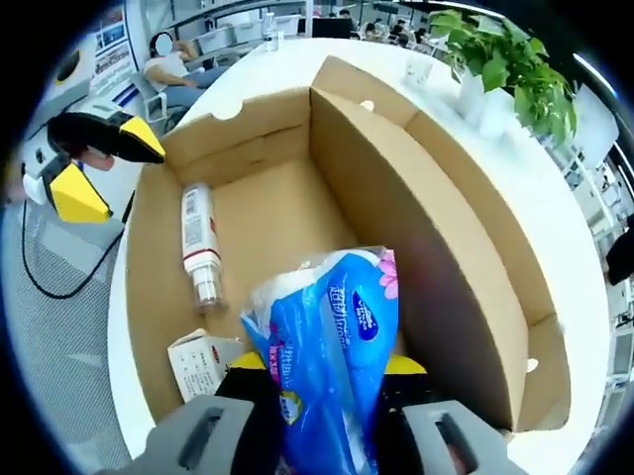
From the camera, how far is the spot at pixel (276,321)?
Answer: 8 centimetres
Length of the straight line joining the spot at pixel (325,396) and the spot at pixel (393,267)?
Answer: 6 centimetres
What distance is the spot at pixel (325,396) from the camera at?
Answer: 6 centimetres
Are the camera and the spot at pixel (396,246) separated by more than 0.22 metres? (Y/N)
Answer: N
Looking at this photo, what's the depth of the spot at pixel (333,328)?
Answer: 7 centimetres
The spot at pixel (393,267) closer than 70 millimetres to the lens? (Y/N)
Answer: N
